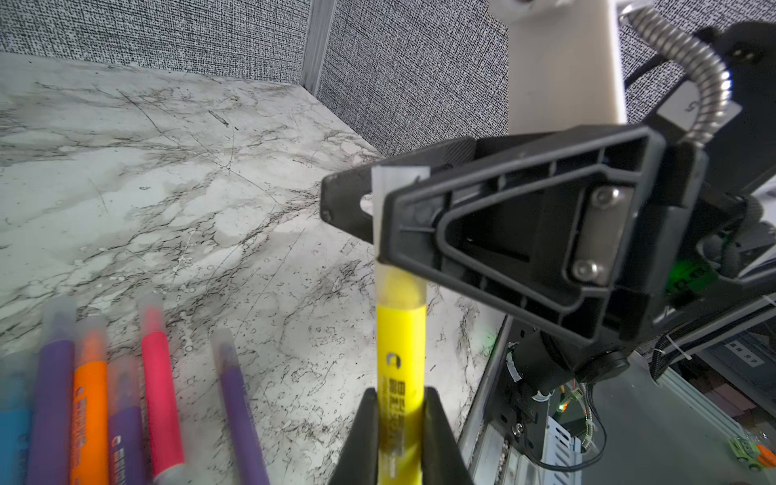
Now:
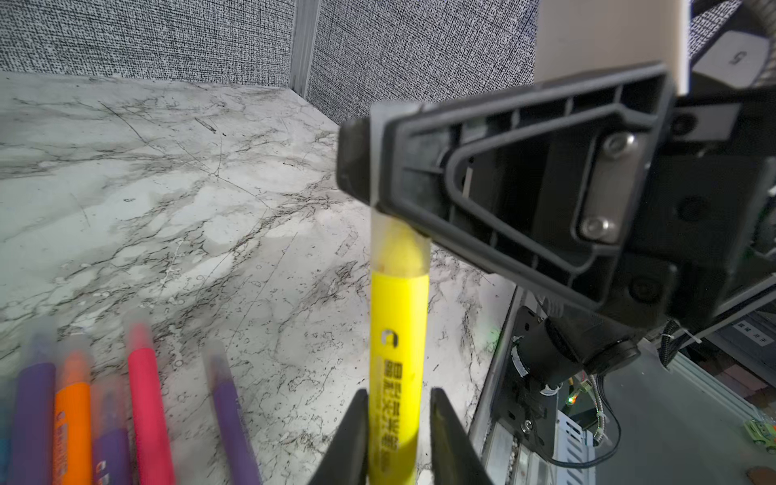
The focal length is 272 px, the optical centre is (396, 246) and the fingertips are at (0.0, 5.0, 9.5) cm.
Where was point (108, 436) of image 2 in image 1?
[123, 413]
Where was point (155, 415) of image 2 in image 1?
[167, 397]
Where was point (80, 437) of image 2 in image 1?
[97, 413]
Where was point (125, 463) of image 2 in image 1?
[138, 439]
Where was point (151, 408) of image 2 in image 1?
[163, 390]
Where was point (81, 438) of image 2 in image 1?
[98, 413]
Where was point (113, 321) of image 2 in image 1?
[128, 305]
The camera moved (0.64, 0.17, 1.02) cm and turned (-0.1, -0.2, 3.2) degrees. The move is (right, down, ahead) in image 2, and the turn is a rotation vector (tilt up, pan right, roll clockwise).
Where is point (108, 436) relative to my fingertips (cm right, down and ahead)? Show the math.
Same point in image 1: (123, 413)
Lens distortion: small
Without the rotation = (123, 413) rotated by (0.1, 0.2, -3.2) degrees = (135, 427)
Parallax in x = 135 - 108 = 27 px
Pixels from centre = 135 - 396 = -261 px
Depth = (focal length * move right - pixels from centre * move ahead) / parallax = (272 * 0.64 - (-261) * 1.02) / 27 = (174.08 - (-266.22)) / 27 = 440.3 / 27 = 16.3 cm
Right of the camera ≈ -17.4 cm
Down from the camera ≈ 10.7 cm
Offset = (right, down, depth) - fingertips = (-17.4, 10.7, 16.3) - (0.0, 5.0, 9.5) = (-17.4, 5.7, 6.8) cm
If I closed now, would that point be between the fingertips? no
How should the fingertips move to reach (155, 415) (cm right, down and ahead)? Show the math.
Same point in image 1: (167, 397)
Lens distortion: small
Without the rotation = (167, 397) rotated by (0.1, 0.2, -3.2) degrees = (178, 408)
Parallax in x = 178 - 155 = 23 px
Pixels from centre = 178 - 396 = -218 px
Depth = (focal length * move right - pixels from centre * move ahead) / parallax = (272 * 0.64 - (-218) * 1.02) / 23 = (174.08 - (-222.36)) / 23 = 396.44 / 23 = 17.2 cm
Right of the camera ≈ -15.4 cm
Down from the camera ≈ 10.0 cm
Offset = (right, down, depth) - fingertips = (-15.4, 10.0, 17.2) - (0.0, 5.0, 9.5) = (-15.4, 5.0, 7.7) cm
If I closed now, would that point be between the fingertips? no
